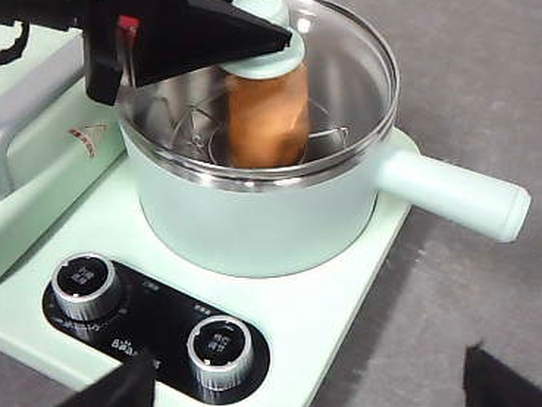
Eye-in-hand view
For the knob at (219, 347), what's the left/right correction for the gripper?
Options: left 4.6 cm | right 4.6 cm
-> left 4.6 cm
Compute the depth of the knob at (219, 347) in camera coordinates.
Options: 16.4 cm | 23.5 cm | 48.1 cm | 33.6 cm
-> 33.6 cm
